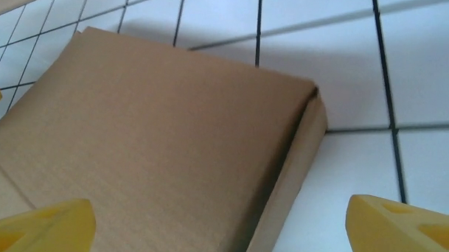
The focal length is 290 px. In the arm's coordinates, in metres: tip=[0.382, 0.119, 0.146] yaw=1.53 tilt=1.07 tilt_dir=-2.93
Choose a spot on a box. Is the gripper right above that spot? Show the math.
Box: pixel (147, 161)
Spot straight below the gripper: (298, 247)
Gap right in the picture ~ -0.078 m
Gap up in the picture ~ 0.051 m
Picture right, in the arm's axes = (cos(yaw), sin(yaw)) = (cos(1.53), sin(1.53)) = (0.041, 0.999)
Picture up, in the arm's axes = (-sin(yaw), cos(yaw)) = (-0.999, 0.041)
Move = gap right * picture right + gap up * picture up = -0.078 * (0.041, 0.999) + 0.051 * (-0.999, 0.041) = (-0.054, -0.076) m
Target = tip + move = (0.382, 0.119) + (-0.054, -0.076) = (0.328, 0.043) m
Length of the move = sqrt((-0.054)**2 + (-0.076)**2) = 0.093 m
Lined up (within 0.02 m)? 0.093 >= 0.02, so no
